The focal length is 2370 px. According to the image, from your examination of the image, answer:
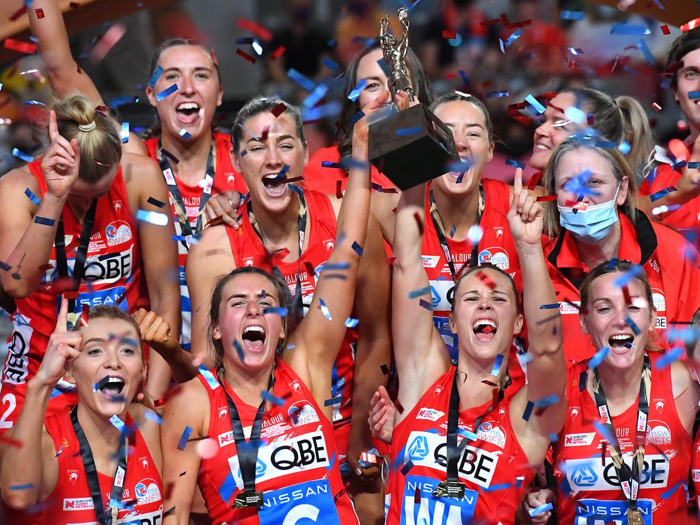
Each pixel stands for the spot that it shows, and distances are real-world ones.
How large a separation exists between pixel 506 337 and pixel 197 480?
119 centimetres

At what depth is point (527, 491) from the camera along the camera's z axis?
8.16 m

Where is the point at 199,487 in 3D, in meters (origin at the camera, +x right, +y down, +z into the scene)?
(-0.52, 0.78, 8.16)

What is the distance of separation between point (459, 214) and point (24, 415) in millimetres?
2431

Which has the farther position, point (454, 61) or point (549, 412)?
point (454, 61)

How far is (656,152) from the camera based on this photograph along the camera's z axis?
10617 mm

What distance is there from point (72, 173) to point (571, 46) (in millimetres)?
6184

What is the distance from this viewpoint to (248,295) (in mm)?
8320

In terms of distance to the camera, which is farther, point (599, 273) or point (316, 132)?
point (316, 132)

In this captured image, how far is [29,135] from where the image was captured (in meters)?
10.8

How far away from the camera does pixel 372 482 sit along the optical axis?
354 inches

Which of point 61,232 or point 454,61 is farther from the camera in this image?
point 454,61

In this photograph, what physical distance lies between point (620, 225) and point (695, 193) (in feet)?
2.39

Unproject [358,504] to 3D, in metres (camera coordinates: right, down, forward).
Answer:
(0.03, 0.93, 9.10)

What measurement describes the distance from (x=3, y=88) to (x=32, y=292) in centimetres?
245

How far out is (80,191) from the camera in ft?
28.0

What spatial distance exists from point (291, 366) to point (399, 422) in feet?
1.42

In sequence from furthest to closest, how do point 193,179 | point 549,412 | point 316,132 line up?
point 316,132
point 193,179
point 549,412

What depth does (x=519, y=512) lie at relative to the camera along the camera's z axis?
8.11 meters

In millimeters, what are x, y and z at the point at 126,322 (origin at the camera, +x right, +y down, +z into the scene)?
(-760, 206, 8070)

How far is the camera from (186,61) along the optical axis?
10.1 metres

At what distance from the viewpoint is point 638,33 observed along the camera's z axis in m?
13.4

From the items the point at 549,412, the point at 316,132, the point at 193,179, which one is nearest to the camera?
the point at 549,412
